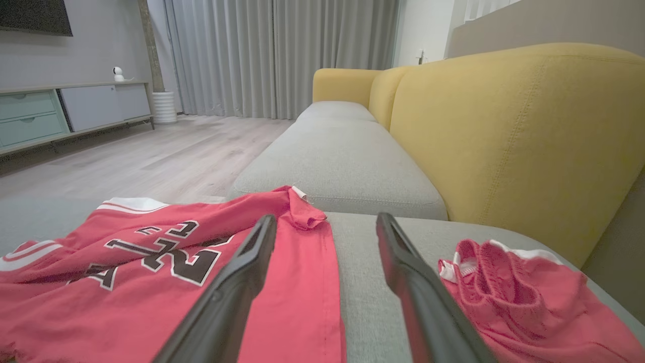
### the garment at (151, 272) further than 200 mm from cam
Return JSON.
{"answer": true}

### How far does pixel (310, 153) lie from the point of view of this shot? In mm, please. Return JSON.
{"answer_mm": 787}

### What's the range from the camera to pixel (521, 156)? In mm, please. Return JSON.
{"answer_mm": 455}

### If I drew a straight line from the garment at (151, 272) to pixel (310, 153), how long would it be? In mm, please. Return JSON.
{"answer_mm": 597}

### Find which of pixel (247, 112) and pixel (560, 152) lies farther from the camera. Return JSON.
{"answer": "pixel (247, 112)"}

### Pixel (388, 150): less than 600 mm from camera? Return JSON.
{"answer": false}

### I want to know how far pixel (71, 334) is from the camera. In mm, please. Return JSON.
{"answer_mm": 196}

### What's the distance to pixel (309, 91) from the camera position? In mm, please. Return JSON.
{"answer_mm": 3431}

